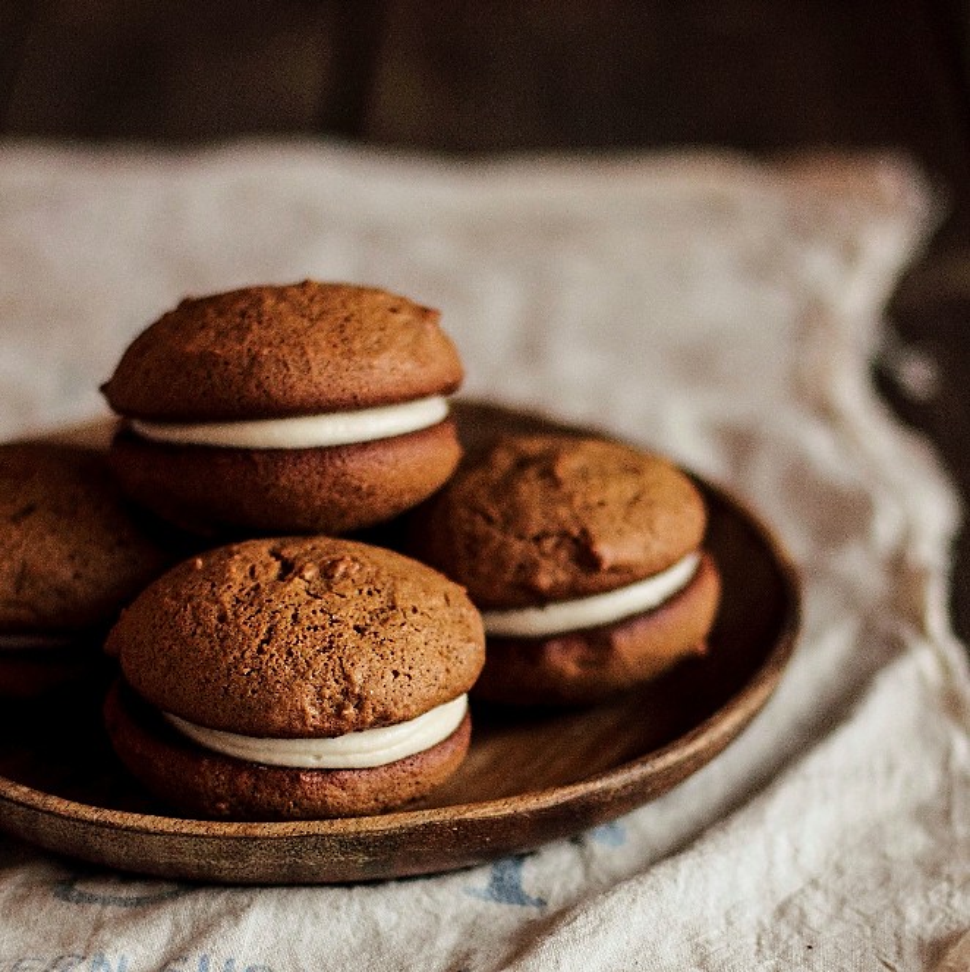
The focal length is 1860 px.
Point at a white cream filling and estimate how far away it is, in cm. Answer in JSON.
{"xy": [302, 427], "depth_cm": 36.2}
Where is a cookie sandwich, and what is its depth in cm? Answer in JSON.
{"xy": [293, 680], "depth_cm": 32.7}
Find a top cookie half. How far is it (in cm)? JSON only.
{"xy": [283, 354], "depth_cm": 36.1}
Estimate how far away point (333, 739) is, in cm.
33.1
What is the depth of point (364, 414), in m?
0.37
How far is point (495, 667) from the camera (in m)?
0.38
